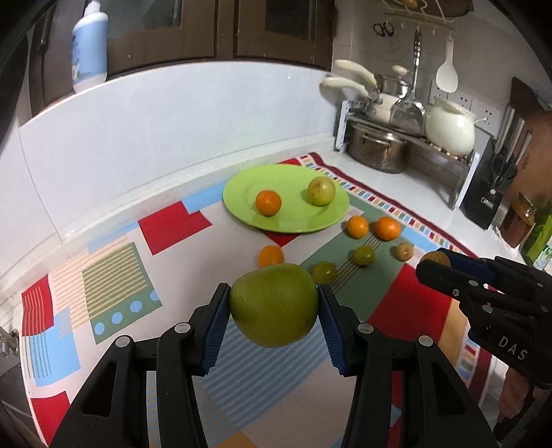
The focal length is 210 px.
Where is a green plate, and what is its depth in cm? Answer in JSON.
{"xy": [297, 216], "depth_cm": 33.6}
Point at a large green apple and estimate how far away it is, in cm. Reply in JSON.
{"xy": [273, 301], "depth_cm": 9.4}
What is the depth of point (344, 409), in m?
0.136
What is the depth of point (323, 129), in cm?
54.9
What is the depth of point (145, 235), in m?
0.290
